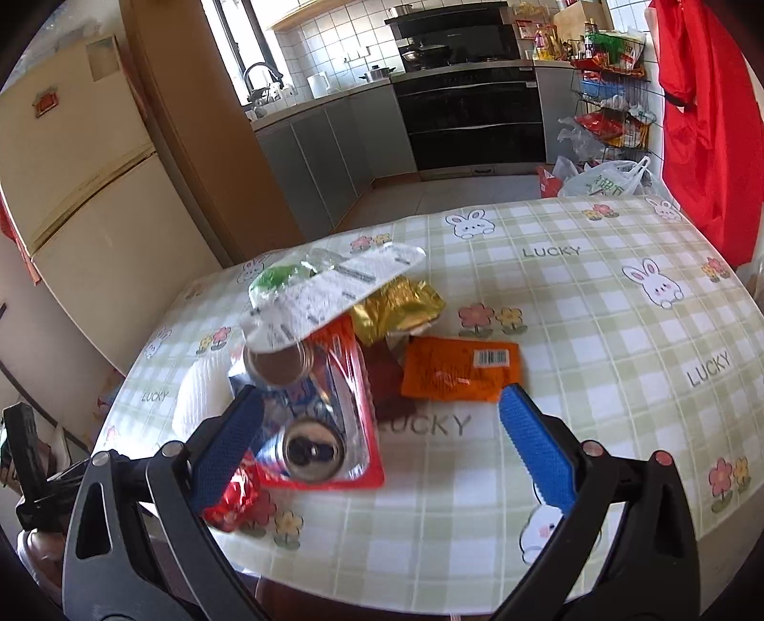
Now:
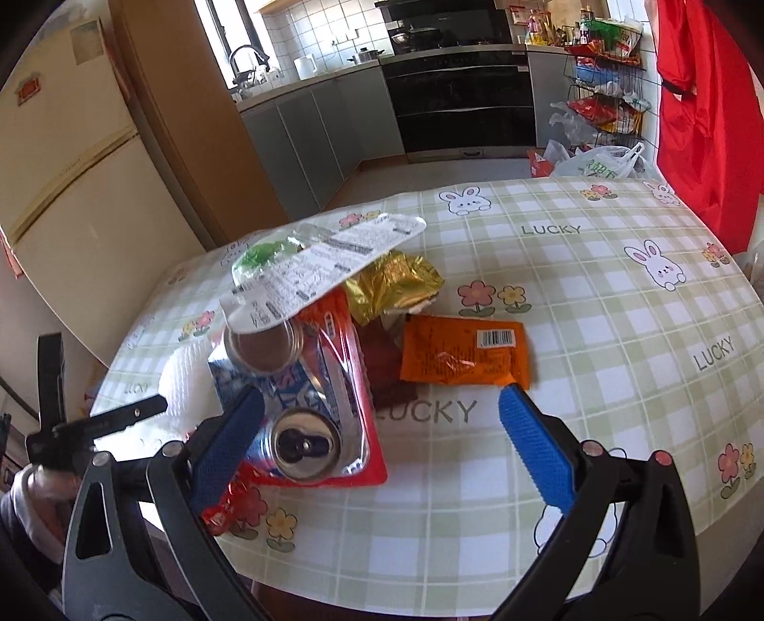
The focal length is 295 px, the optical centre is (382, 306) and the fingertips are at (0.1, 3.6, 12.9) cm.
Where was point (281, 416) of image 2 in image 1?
[291, 425]
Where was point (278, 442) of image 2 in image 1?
[288, 448]
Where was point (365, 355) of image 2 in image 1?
[369, 372]
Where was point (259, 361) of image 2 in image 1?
[274, 377]
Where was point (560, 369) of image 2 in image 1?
[551, 386]
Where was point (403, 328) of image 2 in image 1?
[406, 349]
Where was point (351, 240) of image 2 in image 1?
[357, 268]
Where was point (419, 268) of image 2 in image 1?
[422, 292]
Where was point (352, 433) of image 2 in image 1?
[355, 441]
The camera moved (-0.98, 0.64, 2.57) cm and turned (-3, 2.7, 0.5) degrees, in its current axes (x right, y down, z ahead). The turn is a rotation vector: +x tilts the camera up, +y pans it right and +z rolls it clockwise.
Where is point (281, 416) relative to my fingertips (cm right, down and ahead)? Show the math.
Same point in image 1: (291, 425)
Lens distortion: small
Corrected for the turn = (291, 425) rotated by (3, -2.7, -0.5) degrees = (278, 410)
Shift in y = 410 - 416 = -6 px, too small to triangulate
Depth ≈ 18.2 cm
Right of the camera ≈ -6.9 cm
Down from the camera ≈ 7.5 cm
From the fingertips = (right, down, depth) - fingertips = (-6.9, 7.5, 18.2) - (0.1, 3.6, 12.9) = (-7.0, 3.9, 5.3) cm
Between the fingers? no
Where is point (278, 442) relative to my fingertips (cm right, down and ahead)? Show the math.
Same point in image 1: (288, 448)
Lens distortion: too large to triangulate
Depth ≈ 17.2 cm
Right of the camera ≈ -6.9 cm
Down from the camera ≈ 9.1 cm
From the fingertips = (right, down, depth) - fingertips = (-6.9, 9.1, 17.2) - (0.1, 3.6, 12.9) = (-7.0, 5.5, 4.3) cm
Between the fingers? no
